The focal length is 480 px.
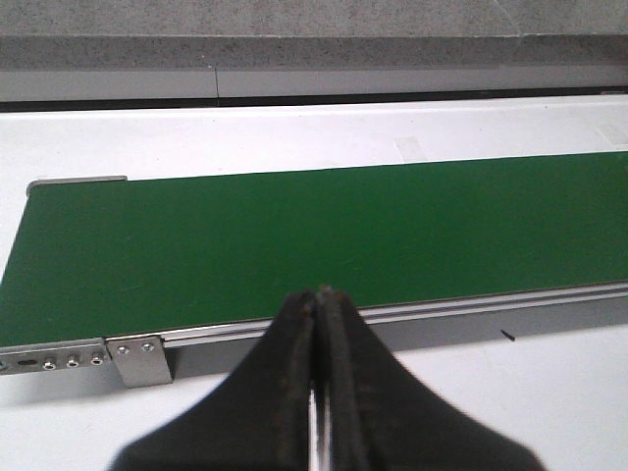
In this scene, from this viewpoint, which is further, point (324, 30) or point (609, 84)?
point (609, 84)

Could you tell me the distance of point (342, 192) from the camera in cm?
42.0

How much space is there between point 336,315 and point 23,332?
288 millimetres

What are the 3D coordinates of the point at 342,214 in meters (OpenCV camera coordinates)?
(0.024, 0.001, 0.403)

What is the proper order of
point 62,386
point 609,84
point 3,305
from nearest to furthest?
point 3,305 < point 62,386 < point 609,84

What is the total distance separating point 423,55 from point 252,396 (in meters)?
0.580

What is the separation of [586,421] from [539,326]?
8.2 cm

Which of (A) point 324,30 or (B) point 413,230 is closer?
(B) point 413,230

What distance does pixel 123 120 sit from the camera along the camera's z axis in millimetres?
576

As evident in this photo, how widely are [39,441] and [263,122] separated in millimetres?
397

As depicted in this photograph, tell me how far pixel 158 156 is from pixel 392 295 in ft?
1.056

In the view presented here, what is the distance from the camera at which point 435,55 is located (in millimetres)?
592

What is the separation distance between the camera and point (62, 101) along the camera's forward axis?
1.902 feet

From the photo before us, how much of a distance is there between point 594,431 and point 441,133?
36.0 centimetres

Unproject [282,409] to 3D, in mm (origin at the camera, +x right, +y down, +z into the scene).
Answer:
(-5, 28, 69)

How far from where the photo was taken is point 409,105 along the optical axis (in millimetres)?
643

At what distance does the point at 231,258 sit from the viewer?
14.31 inches

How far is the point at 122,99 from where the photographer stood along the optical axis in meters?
0.591

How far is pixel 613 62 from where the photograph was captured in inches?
25.24

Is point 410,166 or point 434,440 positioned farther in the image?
point 410,166

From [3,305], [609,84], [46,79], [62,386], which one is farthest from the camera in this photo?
[609,84]

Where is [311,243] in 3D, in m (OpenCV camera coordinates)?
(-0.003, 0.024, 0.379)

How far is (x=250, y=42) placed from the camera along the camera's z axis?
0.548 meters
